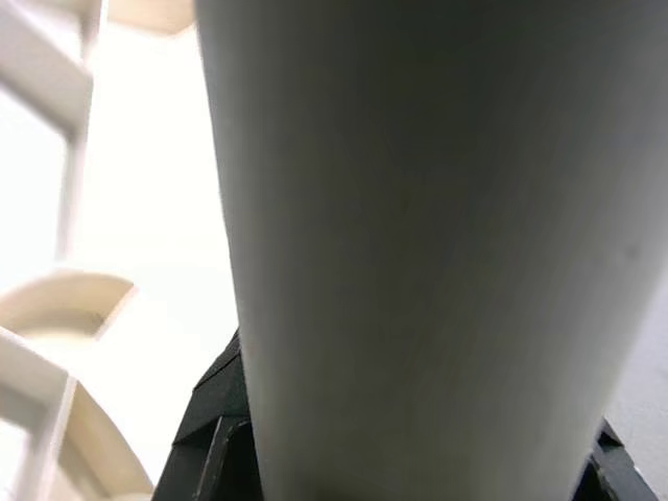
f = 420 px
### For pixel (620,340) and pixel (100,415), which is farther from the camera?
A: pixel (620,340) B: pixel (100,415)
B

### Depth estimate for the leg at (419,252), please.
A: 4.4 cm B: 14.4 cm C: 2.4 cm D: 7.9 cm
A

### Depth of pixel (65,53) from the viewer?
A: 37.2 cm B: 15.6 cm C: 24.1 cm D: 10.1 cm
C

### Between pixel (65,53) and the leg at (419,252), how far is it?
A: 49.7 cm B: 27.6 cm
B

